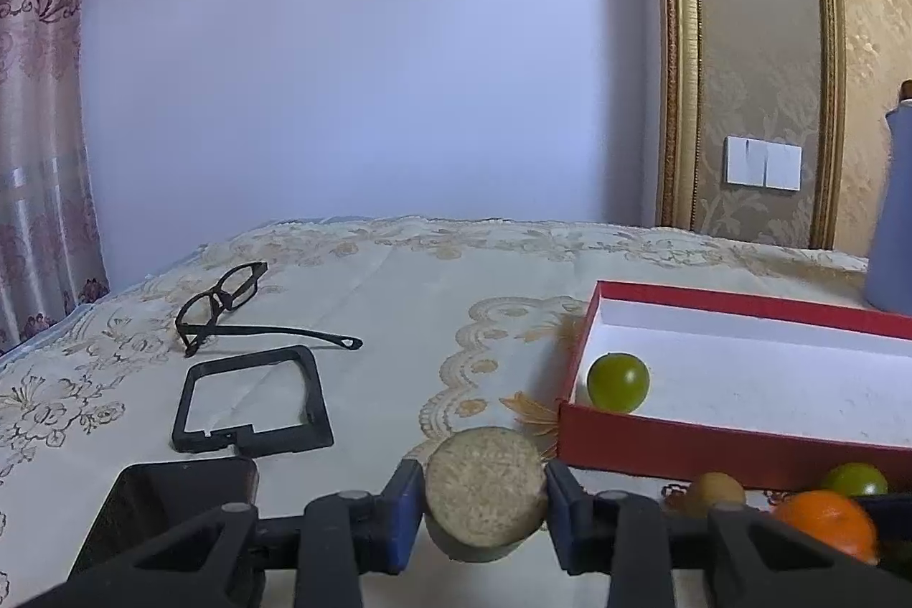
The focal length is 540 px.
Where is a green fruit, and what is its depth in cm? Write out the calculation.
Pixel: (618, 381)
Edge pixels: (585, 383), (650, 383)
Apparent size = 650 - 585 = 65 px
Physical size ≈ 3.6 cm
Distance = focal length × physical size / apparent size = 540 × 3.6 / 65 = 29.9 cm
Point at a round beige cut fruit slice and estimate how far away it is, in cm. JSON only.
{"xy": [485, 498], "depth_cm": 12.7}
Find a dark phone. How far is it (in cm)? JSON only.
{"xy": [164, 512], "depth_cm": 19.9}
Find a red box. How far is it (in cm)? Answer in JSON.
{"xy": [753, 448], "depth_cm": 21.8}
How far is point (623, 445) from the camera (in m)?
0.239
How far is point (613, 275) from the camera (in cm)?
51.5
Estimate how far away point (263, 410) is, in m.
0.296
